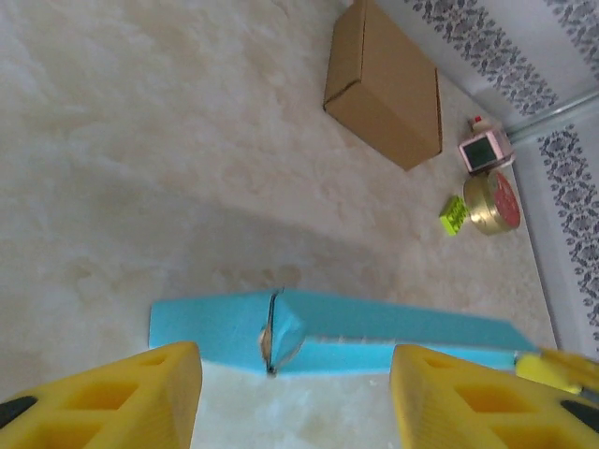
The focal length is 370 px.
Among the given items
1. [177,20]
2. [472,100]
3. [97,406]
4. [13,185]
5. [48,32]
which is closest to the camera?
[97,406]

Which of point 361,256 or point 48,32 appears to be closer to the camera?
point 48,32

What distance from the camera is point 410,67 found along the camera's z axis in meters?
0.453

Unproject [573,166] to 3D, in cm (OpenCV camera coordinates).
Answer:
(57.0, -12.3, 74.0)

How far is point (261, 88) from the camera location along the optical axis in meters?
0.353

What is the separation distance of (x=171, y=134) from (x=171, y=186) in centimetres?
4.3

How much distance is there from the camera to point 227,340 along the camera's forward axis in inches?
6.37

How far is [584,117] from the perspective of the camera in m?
0.744

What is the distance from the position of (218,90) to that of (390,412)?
1.073 feet

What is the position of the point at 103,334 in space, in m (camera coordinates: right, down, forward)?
(-0.109, 0.061, 0.210)

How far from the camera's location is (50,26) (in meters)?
0.242

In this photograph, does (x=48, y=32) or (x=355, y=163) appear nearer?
(x=48, y=32)

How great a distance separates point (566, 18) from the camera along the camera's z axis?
1.920ft

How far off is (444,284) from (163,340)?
0.361 m

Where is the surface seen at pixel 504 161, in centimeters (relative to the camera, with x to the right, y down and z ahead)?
(33.2, -10.4, 57.3)

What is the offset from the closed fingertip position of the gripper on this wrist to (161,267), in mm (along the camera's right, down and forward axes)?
(-88, -8, 149)

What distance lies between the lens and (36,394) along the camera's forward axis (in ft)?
0.215

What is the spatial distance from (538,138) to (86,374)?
3.162 ft

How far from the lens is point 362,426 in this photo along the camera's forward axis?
1.014 feet

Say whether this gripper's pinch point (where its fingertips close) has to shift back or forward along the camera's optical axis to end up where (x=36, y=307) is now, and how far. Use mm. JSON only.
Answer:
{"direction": "forward", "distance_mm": 100}

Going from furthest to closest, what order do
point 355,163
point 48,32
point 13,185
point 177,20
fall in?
point 355,163
point 177,20
point 48,32
point 13,185

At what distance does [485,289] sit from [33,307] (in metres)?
0.530

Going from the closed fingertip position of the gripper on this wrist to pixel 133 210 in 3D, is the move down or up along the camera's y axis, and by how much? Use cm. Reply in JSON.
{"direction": "up", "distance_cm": 4.6}

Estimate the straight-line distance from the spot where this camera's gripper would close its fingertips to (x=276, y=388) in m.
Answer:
0.195

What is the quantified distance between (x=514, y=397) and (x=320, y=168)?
0.319 m

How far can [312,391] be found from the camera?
0.288m

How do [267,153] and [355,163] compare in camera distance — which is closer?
[267,153]
